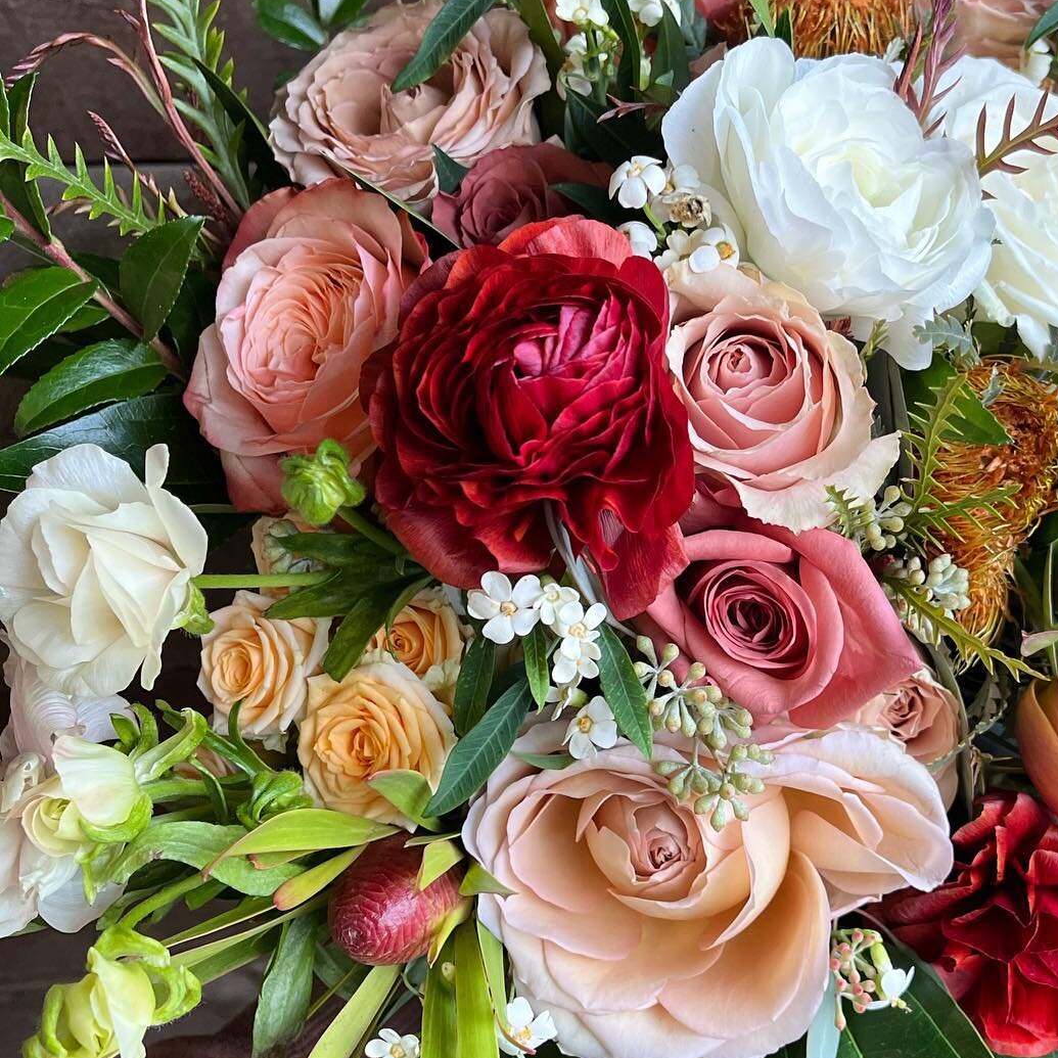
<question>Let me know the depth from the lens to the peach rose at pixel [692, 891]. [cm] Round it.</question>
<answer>38</answer>
